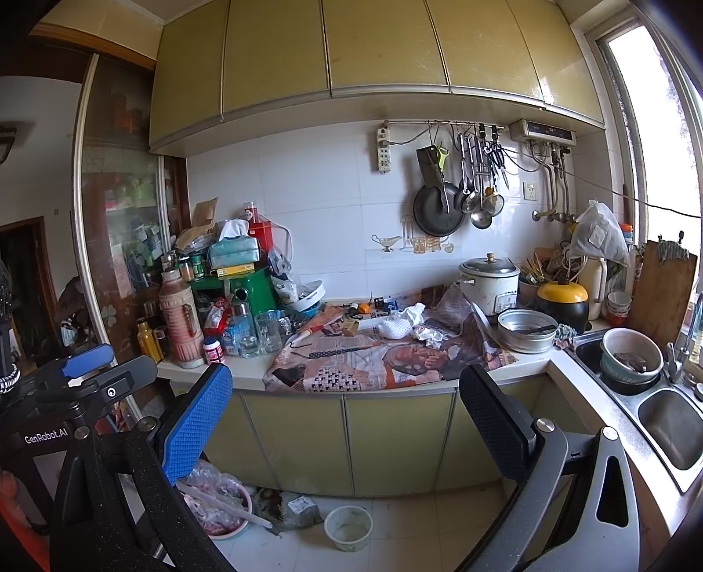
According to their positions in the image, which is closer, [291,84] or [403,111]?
[291,84]

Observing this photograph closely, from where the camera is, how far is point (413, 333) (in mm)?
883

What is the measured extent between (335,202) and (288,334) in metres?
0.575

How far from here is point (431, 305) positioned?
1131 mm

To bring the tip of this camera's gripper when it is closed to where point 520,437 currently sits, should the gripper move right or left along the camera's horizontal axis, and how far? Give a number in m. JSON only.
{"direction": "right", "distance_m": 0.058}

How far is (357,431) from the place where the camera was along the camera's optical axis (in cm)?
77.9

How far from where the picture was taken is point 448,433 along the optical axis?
2.471 ft

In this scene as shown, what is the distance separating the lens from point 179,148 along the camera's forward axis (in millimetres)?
893

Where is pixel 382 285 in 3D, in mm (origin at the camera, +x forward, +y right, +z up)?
(1189, 168, 24)

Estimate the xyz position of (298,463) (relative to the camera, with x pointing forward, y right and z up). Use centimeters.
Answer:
(87.2, -18.0, -66.1)

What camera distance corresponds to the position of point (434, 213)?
100.6 centimetres

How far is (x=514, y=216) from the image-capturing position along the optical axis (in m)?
1.030

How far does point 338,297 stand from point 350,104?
0.811 meters

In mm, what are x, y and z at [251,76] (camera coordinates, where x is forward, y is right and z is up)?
(685, -331, 756)

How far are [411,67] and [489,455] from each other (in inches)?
55.47

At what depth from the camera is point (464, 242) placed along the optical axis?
1097 mm

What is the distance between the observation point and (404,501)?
2.966 feet

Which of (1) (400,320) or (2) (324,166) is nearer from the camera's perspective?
(1) (400,320)

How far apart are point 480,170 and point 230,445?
1.496 m

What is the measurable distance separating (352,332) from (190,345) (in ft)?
1.883

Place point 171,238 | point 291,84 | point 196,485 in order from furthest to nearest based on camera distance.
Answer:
point 171,238 → point 196,485 → point 291,84

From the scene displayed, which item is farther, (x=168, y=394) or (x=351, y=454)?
(x=168, y=394)

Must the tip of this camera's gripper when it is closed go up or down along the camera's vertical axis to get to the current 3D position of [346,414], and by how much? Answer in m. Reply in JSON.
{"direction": "down", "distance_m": 0.338}

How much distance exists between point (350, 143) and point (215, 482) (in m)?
1.580

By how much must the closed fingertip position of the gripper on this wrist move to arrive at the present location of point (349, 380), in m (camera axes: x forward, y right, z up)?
(0.567, 0.010, -0.204)

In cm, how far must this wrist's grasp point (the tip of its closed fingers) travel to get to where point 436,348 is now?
74.3

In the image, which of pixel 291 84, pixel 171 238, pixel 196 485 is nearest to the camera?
pixel 291 84
